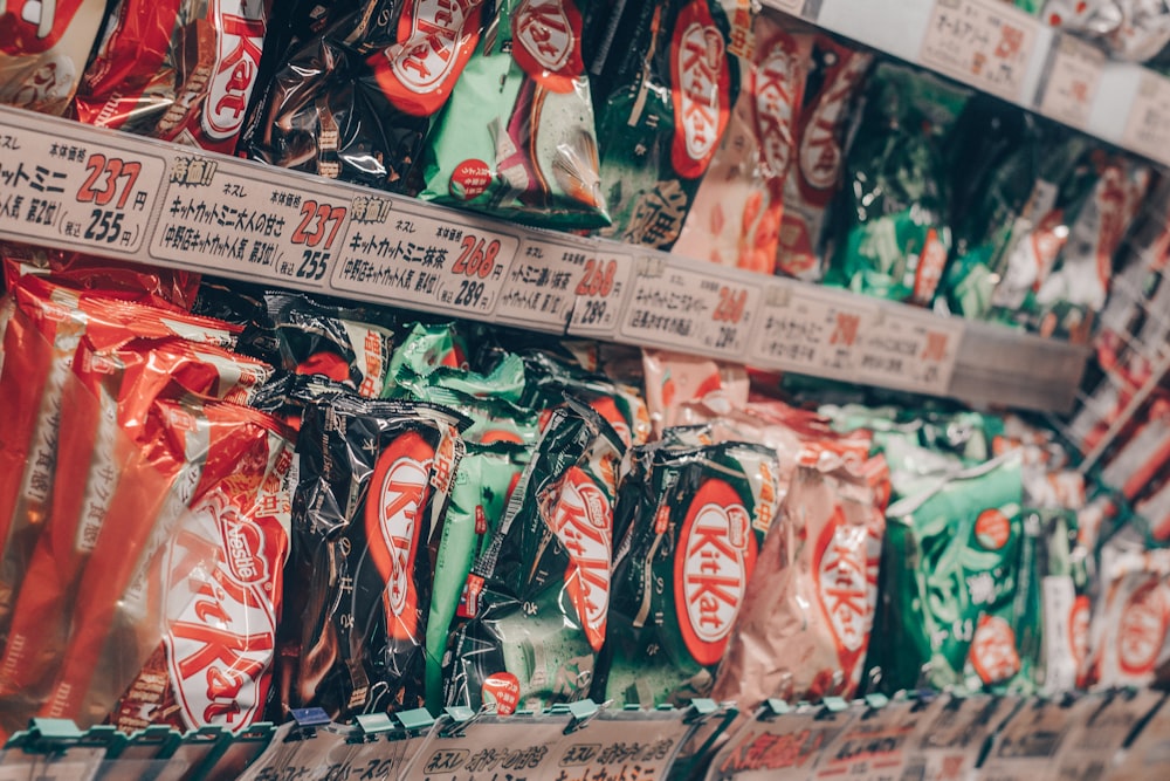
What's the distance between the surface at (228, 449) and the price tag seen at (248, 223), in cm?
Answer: around 16 cm
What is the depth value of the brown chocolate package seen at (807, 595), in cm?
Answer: around 145 cm
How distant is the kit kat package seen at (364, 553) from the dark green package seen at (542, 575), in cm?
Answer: around 14 cm
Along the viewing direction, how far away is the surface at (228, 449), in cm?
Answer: around 114 cm
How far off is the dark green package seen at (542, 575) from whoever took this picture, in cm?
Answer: around 126 cm
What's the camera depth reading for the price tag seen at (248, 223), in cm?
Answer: around 121 cm
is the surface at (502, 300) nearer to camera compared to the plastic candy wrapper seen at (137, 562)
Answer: no
